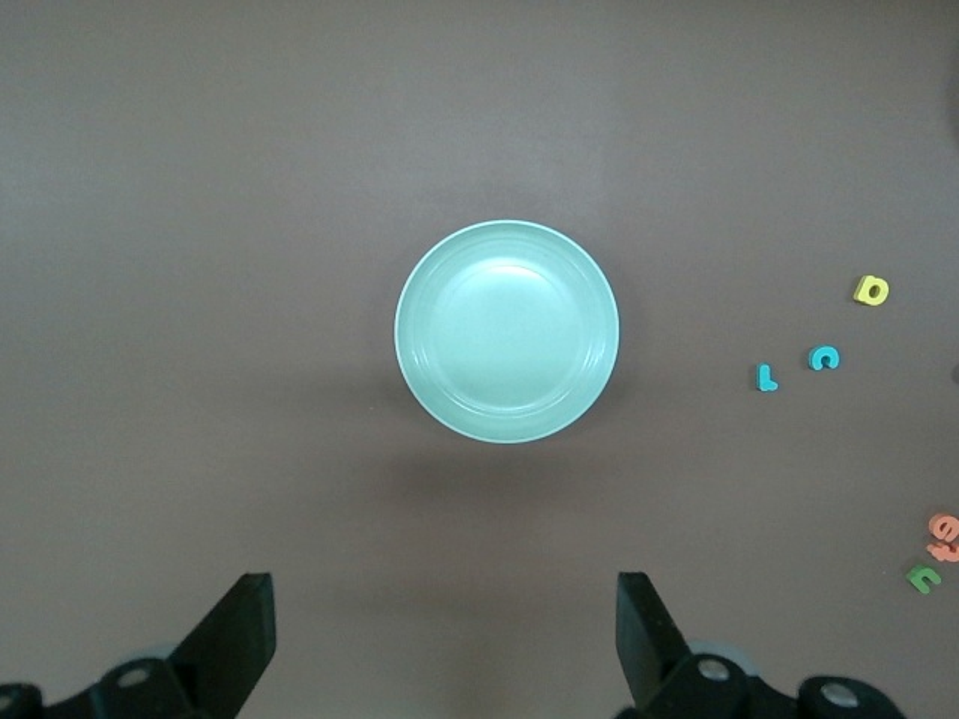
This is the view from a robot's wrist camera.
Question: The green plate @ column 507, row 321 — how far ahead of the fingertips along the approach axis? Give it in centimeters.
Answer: about 37.3 cm

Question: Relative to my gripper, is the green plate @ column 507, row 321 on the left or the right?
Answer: right

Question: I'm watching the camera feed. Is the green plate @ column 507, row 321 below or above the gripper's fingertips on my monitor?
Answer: above

